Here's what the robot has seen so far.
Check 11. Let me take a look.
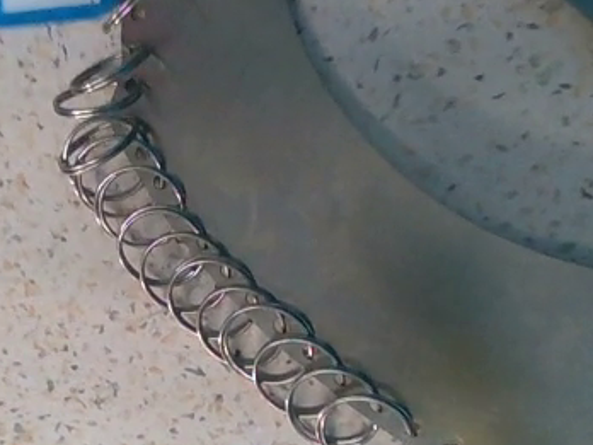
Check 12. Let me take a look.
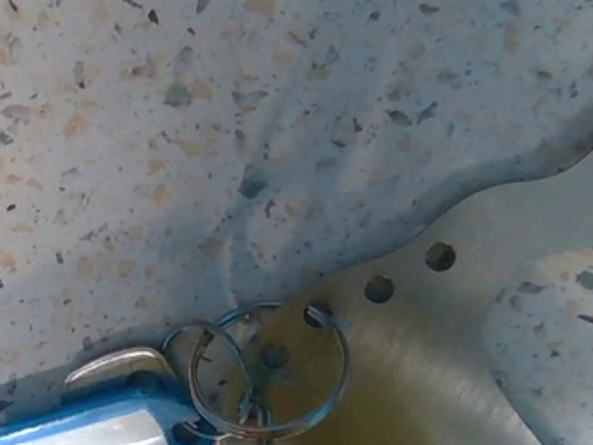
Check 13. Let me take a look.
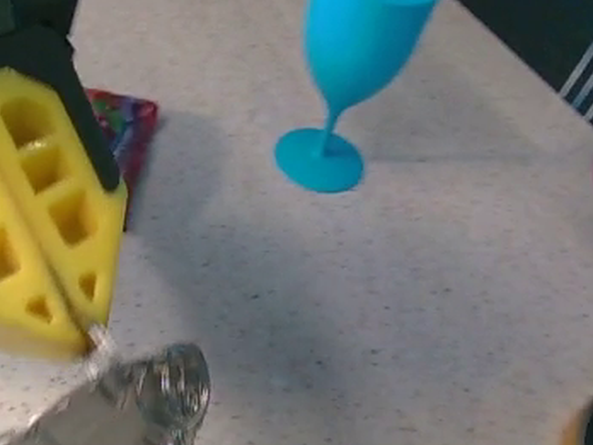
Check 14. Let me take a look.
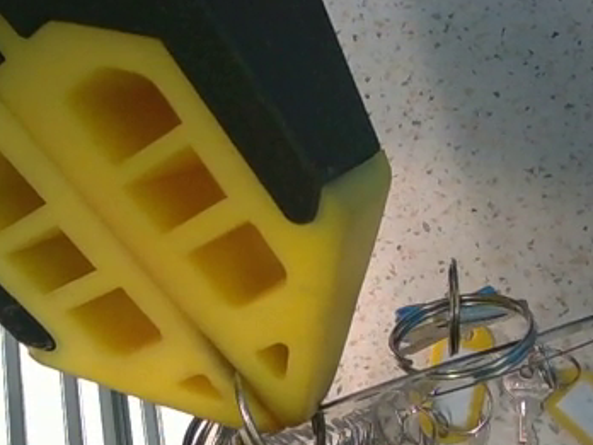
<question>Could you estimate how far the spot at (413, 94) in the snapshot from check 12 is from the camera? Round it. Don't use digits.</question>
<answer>ten centimetres</answer>
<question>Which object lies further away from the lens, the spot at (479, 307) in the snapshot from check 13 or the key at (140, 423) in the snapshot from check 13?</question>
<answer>the spot at (479, 307) in the snapshot from check 13</answer>
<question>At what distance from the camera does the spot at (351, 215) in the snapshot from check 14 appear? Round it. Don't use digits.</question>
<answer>eight centimetres</answer>
